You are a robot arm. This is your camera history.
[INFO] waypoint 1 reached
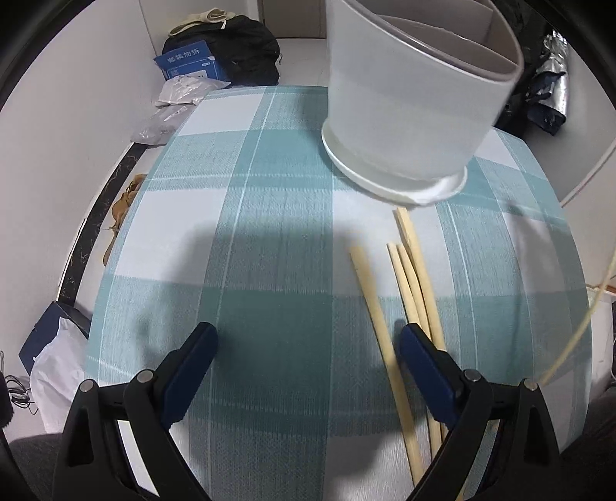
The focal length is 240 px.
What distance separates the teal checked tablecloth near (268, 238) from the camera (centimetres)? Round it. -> about 14 centimeters
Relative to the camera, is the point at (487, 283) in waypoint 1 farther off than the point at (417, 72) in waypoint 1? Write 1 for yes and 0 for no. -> 1
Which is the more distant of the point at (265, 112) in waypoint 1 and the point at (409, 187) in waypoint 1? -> the point at (265, 112) in waypoint 1
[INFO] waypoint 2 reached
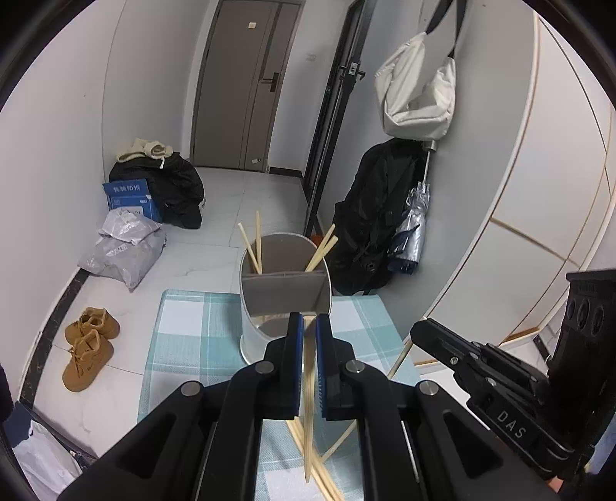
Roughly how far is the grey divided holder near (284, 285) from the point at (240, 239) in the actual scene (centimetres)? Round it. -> about 110 centimeters
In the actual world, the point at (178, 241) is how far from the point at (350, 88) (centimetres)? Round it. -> about 115 centimeters
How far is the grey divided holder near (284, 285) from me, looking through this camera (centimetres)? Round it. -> about 29 centimeters
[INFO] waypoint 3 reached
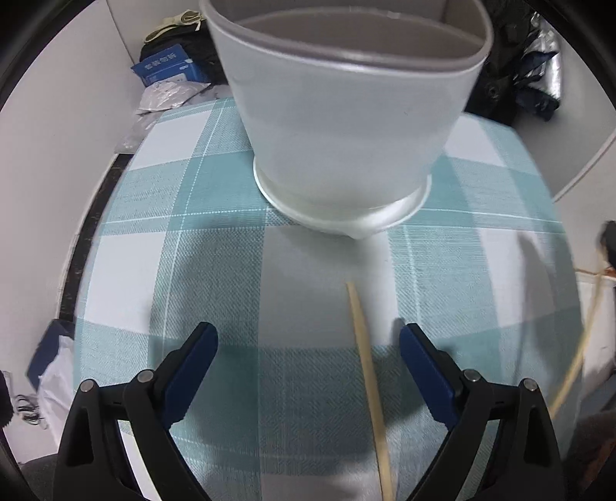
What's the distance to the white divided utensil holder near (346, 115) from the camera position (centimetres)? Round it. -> about 7 centimeters
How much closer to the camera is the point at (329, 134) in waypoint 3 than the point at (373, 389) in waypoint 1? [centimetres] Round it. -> 2 centimeters
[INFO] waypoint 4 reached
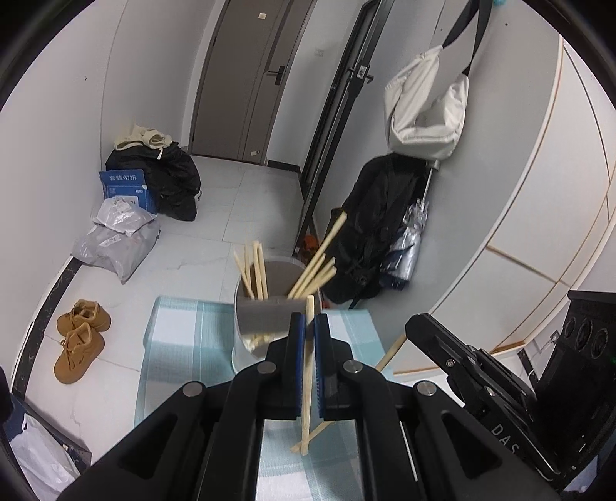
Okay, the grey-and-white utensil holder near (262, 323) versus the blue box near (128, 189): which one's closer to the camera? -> the grey-and-white utensil holder
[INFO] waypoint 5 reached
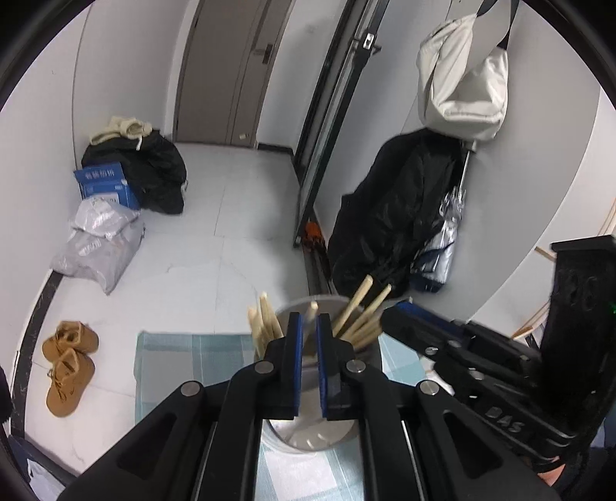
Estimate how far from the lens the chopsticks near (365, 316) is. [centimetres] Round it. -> about 19 centimeters
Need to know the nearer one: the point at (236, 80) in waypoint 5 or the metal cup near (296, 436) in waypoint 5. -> the metal cup near (296, 436) in waypoint 5
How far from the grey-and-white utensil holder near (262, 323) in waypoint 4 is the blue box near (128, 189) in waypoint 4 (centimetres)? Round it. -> about 117 centimeters
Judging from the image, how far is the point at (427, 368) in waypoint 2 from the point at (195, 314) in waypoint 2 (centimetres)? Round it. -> about 85 centimeters
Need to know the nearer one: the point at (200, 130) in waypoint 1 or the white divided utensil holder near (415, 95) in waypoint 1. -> the white divided utensil holder near (415, 95) in waypoint 1
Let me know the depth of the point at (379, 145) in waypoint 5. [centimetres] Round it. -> about 73 centimeters
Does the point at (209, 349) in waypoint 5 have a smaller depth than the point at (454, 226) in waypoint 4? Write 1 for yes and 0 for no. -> 1
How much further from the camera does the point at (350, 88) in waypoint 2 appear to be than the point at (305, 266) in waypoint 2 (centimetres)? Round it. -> about 46 centimeters
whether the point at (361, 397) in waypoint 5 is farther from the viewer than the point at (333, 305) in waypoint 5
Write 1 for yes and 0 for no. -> 0
